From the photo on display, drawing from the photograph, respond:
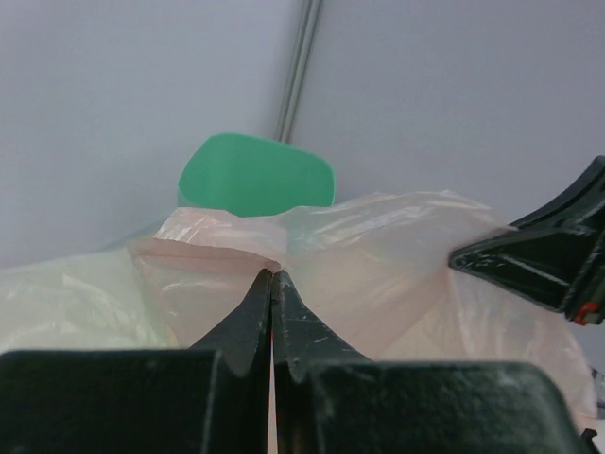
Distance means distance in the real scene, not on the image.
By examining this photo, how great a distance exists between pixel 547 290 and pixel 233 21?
0.66 metres

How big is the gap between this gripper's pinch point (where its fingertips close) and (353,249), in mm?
163

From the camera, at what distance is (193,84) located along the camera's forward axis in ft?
2.38

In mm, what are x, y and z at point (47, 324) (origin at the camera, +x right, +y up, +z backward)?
(-282, -108, -430)

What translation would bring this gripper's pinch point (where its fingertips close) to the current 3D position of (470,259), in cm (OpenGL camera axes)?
(13.8, -0.5, -17.1)

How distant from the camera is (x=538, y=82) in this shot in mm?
670

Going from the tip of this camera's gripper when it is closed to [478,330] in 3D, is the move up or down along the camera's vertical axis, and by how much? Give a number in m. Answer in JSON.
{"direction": "down", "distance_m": 0.062}

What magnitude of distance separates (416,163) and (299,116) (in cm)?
30.9

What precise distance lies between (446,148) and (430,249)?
534 mm

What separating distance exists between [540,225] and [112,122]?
60.3 centimetres

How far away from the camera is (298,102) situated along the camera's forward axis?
3.187ft

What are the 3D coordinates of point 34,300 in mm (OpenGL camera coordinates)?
(-326, -89, -471)

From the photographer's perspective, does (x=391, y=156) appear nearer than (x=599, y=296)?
No

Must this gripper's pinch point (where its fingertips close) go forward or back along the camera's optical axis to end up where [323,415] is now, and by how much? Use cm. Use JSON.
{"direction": "back", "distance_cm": 11.7}

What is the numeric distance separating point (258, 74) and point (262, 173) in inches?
10.95

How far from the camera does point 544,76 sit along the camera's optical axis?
0.66 meters

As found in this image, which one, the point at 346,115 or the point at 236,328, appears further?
the point at 346,115

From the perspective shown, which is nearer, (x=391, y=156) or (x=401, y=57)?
(x=401, y=57)

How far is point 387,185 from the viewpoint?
0.92 meters

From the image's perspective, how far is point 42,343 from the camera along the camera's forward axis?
417 mm

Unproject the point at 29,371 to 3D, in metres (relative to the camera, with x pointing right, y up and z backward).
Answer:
(-0.022, -0.012, -0.031)

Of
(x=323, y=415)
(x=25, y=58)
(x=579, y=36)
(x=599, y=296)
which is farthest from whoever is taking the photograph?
(x=579, y=36)

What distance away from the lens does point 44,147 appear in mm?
567

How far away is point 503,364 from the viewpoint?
0.113ft

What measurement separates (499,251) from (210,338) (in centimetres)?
27.4

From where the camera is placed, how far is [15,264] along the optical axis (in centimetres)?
62.8

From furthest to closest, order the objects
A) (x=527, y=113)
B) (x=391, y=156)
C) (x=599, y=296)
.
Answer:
(x=391, y=156)
(x=527, y=113)
(x=599, y=296)
